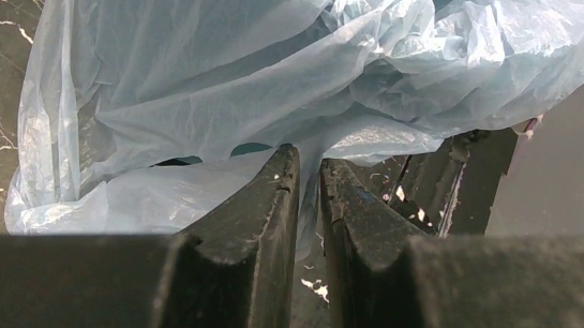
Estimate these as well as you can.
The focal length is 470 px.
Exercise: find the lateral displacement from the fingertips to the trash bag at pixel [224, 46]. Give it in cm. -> Left 2.4cm
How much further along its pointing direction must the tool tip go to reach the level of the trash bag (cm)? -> Around 1.5cm
